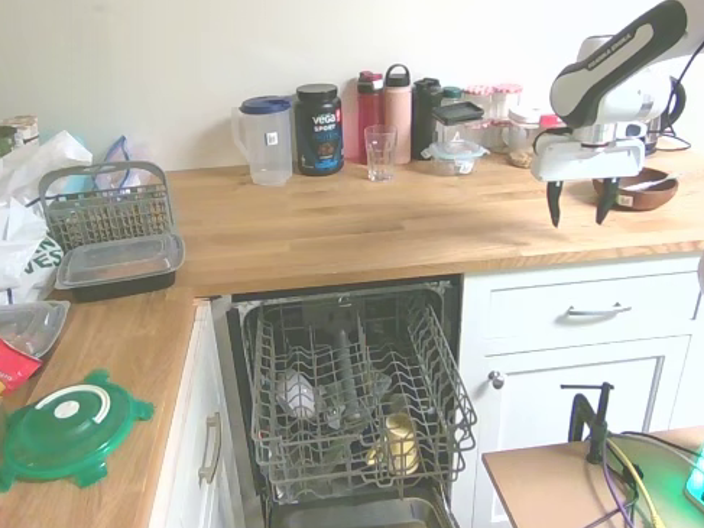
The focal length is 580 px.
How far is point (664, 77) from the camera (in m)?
0.87
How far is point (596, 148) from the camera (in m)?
1.01
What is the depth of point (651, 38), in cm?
74.1
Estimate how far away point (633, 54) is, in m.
0.77
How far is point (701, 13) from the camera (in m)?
0.70
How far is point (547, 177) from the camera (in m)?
1.04
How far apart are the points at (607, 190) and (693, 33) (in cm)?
41.0
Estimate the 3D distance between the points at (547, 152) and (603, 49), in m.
0.24
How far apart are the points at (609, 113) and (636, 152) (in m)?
0.21
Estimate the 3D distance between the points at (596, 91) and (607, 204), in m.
0.33
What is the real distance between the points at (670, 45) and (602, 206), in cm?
41.8
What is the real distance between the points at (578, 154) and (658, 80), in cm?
19.2
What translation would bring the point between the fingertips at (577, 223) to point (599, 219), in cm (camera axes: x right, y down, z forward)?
3.9, -0.8, -0.5
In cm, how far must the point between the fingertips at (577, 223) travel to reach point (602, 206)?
5.4
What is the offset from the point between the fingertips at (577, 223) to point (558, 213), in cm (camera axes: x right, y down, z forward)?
-4.5, -2.0, -2.3
